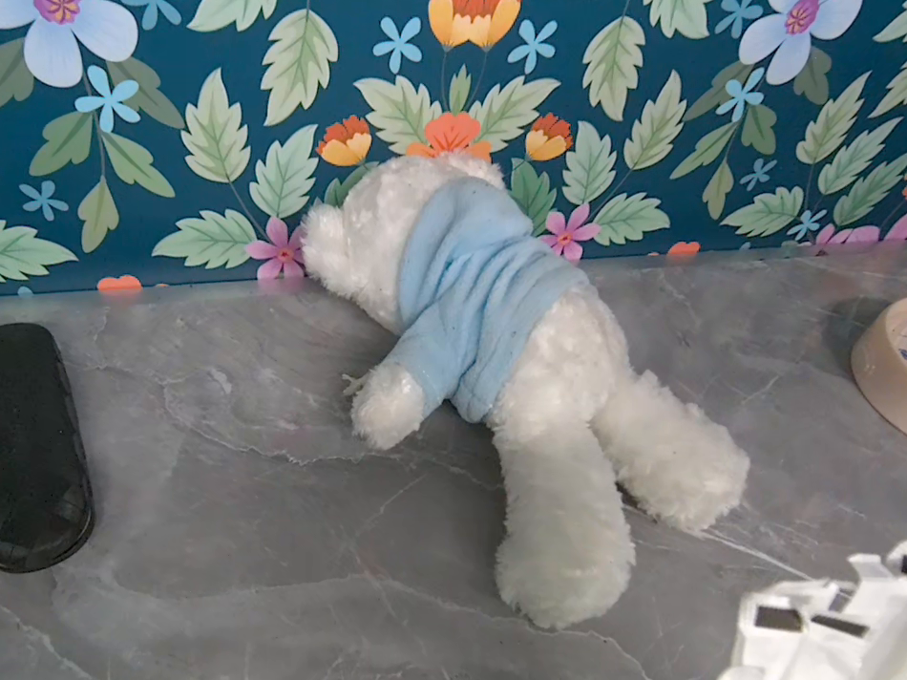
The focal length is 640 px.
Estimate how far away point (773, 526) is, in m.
0.43
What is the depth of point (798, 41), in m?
0.47
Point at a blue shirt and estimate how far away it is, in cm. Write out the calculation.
Pixel: (479, 276)
Endpoints: (409, 371), (527, 217)
Span in pixels = √((527 − 409)² + (371 − 217)²) = 194 px
Physical span ≈ 11.4 cm
Depth = focal length × physical span / span in pixels = 640 × 11.4 / 194 = 37.6 cm
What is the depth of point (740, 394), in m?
0.49
